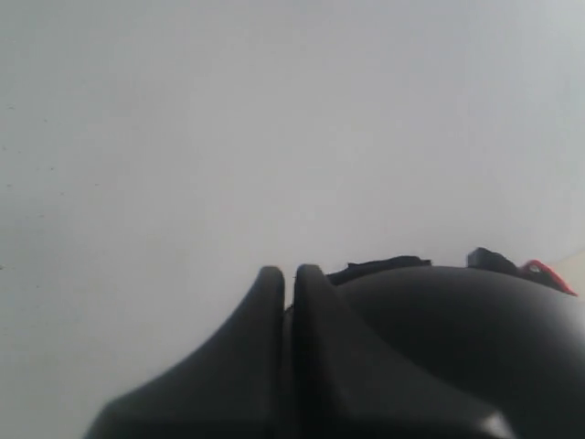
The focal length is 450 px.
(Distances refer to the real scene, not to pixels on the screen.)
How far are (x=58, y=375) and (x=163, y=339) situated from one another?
0.387ft

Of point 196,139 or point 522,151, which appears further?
point 522,151

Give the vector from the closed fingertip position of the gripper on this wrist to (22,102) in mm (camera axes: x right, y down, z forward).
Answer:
(-243, -118, 289)

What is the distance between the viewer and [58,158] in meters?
0.440

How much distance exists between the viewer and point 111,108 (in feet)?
1.471

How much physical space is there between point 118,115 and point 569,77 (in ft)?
2.600

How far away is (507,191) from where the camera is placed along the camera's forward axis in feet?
2.812

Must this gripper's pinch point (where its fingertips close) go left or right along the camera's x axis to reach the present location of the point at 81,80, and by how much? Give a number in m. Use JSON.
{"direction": "left", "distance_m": 0.198}

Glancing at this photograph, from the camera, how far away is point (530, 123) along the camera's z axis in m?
0.818

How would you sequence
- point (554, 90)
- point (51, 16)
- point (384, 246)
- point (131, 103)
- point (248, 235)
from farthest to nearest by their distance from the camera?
point (554, 90)
point (384, 246)
point (248, 235)
point (131, 103)
point (51, 16)

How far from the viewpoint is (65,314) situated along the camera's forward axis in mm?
496

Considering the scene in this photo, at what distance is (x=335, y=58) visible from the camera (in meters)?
0.558

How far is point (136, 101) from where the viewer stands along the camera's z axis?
18.04 inches

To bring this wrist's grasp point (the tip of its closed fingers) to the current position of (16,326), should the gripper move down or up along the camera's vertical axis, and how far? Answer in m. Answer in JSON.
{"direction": "down", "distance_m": 0.100}

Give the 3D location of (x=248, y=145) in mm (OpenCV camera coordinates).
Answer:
(-51, -64, 538)

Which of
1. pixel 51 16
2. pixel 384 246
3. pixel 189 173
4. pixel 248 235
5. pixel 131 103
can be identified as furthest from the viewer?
pixel 384 246

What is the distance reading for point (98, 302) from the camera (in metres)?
0.511

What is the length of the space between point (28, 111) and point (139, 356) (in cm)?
31.4

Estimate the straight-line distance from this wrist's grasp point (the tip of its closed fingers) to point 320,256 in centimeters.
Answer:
54.6

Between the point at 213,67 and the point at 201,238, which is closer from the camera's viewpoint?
the point at 213,67

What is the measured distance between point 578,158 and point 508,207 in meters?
0.218

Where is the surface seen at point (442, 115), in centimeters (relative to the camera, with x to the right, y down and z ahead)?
(23.2, -12.8, 69.1)

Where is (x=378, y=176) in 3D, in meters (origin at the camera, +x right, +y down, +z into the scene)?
(0.130, -0.033, 0.666)

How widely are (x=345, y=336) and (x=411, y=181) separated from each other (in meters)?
0.654

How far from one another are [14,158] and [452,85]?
57.9 cm

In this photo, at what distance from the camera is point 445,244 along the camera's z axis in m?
0.812

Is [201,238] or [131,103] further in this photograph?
[201,238]
